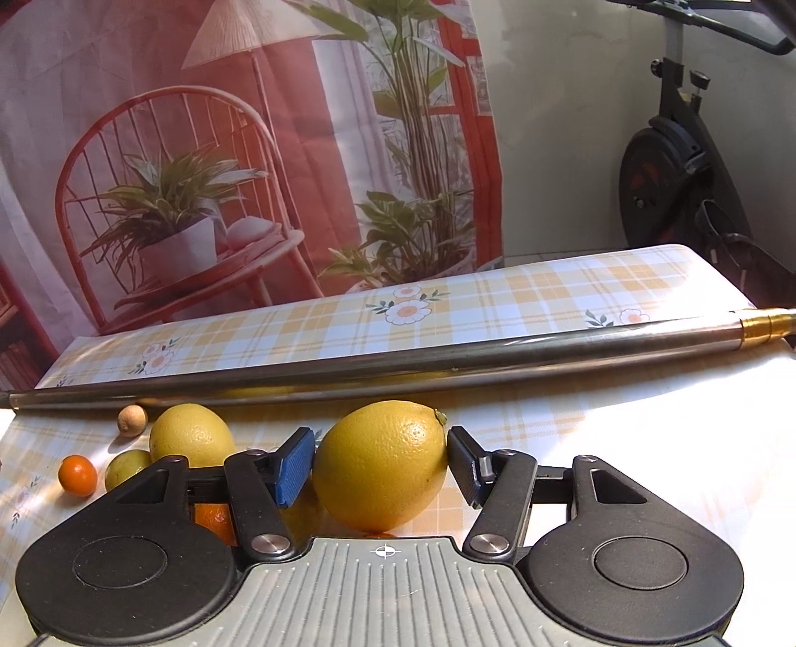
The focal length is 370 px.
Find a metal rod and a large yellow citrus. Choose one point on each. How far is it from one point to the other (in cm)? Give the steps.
Metal rod: at (576, 351), depth ≈ 20.1 cm
Large yellow citrus: at (189, 430), depth ≈ 18.7 cm
Offset in the image plane ≈ 23.0 cm
Depth offset = 20.1 - 18.7 = 1.4 cm
Total distance = √(offset in the image plane² + depth offset²) = √(23.0² + 1.4²) = 23.0 cm
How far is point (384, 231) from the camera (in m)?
0.74
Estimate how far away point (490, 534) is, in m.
0.06
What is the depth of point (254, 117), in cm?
50.3
